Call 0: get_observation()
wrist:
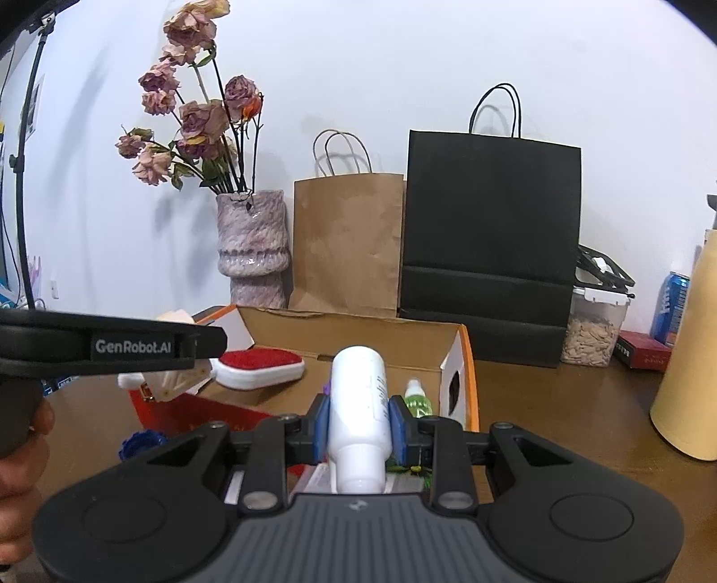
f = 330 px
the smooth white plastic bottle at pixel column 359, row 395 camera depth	136 millimetres
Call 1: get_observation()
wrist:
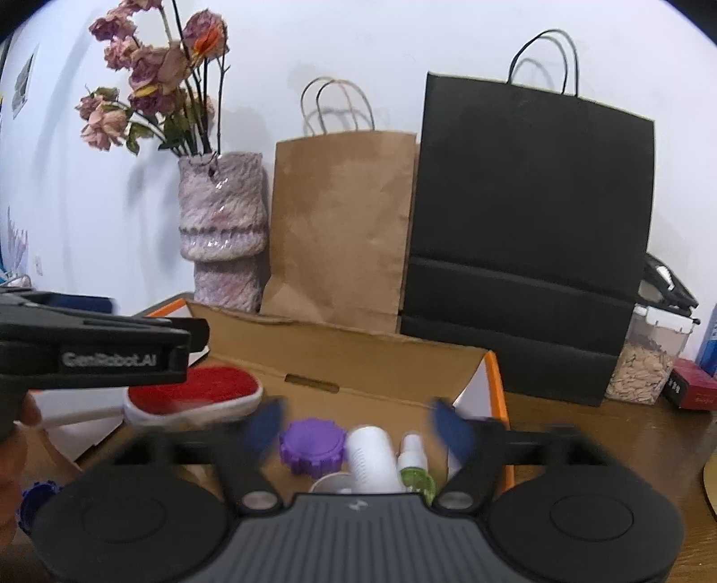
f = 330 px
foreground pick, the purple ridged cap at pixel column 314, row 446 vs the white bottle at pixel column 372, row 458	the white bottle
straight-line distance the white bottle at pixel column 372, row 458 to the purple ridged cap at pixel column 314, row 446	130 millimetres
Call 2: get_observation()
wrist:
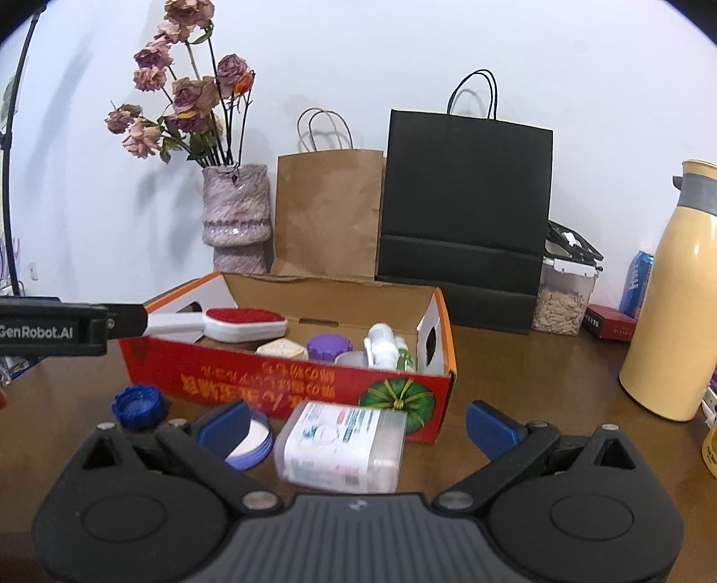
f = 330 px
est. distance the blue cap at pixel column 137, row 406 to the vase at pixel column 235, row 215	377 millimetres
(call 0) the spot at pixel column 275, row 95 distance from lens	535 millimetres
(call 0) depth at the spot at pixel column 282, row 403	363 millimetres
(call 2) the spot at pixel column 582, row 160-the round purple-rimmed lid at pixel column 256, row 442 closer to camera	the round purple-rimmed lid at pixel column 256, row 442
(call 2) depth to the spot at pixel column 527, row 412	302 millimetres
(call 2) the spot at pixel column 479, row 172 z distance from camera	426 millimetres
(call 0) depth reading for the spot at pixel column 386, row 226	503 millimetres
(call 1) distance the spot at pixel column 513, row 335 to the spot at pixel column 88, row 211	1037 millimetres
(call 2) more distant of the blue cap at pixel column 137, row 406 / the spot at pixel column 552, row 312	the spot at pixel column 552, row 312
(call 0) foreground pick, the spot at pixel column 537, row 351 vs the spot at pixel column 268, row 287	the spot at pixel column 537, row 351
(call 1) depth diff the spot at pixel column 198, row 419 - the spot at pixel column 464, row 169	-69 millimetres
